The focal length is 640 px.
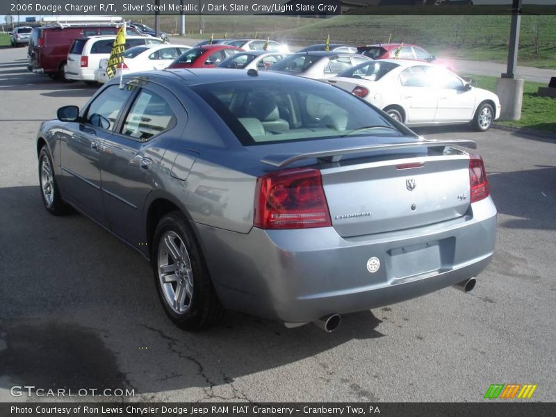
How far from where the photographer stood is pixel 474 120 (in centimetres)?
1377

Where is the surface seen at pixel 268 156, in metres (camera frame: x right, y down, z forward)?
(-0.05, -0.30, 3.67)

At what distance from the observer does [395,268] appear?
11.9 ft

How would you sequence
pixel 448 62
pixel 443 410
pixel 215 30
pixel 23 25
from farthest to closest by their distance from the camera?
1. pixel 215 30
2. pixel 23 25
3. pixel 448 62
4. pixel 443 410

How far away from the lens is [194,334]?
4.14 meters

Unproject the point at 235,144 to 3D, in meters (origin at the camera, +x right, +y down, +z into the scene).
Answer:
(-0.26, -0.39, 3.90)

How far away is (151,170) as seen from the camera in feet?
14.2

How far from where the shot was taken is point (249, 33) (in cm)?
7212

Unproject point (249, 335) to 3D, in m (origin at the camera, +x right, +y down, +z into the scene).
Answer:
(-0.18, 0.82, 4.16)

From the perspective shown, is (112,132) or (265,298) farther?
(112,132)

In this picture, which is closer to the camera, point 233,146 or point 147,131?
point 233,146

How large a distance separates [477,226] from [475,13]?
255 ft

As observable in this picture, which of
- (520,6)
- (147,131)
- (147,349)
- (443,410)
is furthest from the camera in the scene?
(520,6)

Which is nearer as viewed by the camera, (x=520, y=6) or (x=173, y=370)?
(x=173, y=370)

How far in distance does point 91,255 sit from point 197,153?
211 cm

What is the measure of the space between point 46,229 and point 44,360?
9.28 feet

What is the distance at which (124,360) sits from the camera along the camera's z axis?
3779 millimetres

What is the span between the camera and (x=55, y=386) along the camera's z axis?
3490 millimetres

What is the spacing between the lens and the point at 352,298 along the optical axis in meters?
3.52

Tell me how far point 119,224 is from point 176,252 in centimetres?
100

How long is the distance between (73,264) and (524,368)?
3.59 meters

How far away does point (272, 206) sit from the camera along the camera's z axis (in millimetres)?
3428

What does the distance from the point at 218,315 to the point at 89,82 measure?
2066 centimetres
